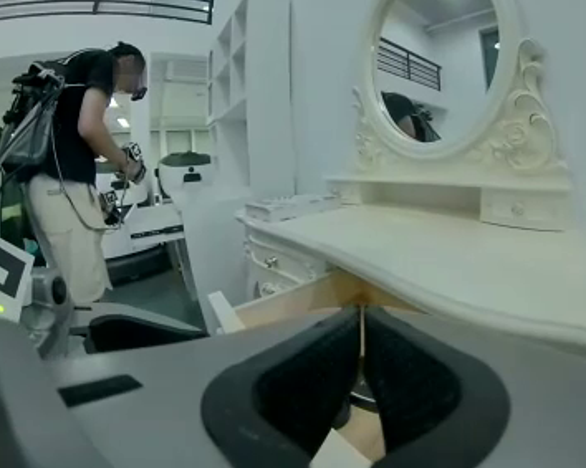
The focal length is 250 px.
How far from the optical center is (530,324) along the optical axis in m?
0.150

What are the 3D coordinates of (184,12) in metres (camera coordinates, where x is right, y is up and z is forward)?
(-1.608, 2.694, 2.516)

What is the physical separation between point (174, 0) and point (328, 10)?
3.116 meters

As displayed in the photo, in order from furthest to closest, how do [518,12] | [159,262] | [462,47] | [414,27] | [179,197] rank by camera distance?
1. [159,262]
2. [179,197]
3. [414,27]
4. [462,47]
5. [518,12]

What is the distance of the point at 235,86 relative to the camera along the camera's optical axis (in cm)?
127.7

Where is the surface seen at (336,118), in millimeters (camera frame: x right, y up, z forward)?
(155, 445, 894)

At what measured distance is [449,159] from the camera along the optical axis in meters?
0.512

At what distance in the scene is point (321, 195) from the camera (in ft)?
2.425

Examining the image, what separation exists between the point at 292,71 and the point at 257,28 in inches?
11.39

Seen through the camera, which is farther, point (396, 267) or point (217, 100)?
point (217, 100)

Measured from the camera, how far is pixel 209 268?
4.114 feet

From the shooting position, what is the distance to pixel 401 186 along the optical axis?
614 mm

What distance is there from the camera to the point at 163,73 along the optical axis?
301.0 cm

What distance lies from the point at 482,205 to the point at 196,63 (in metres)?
3.596

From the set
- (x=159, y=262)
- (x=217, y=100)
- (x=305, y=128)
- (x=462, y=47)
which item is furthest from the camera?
(x=159, y=262)

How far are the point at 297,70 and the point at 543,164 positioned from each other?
1.132 m

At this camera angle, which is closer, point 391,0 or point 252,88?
point 391,0

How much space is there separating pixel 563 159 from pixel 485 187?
193mm

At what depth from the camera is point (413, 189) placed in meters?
0.583

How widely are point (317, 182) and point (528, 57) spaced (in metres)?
0.913

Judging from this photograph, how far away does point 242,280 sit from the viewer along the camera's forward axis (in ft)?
4.338

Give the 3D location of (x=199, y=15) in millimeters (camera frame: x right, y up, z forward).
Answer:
(-1422, 2705, 2589)
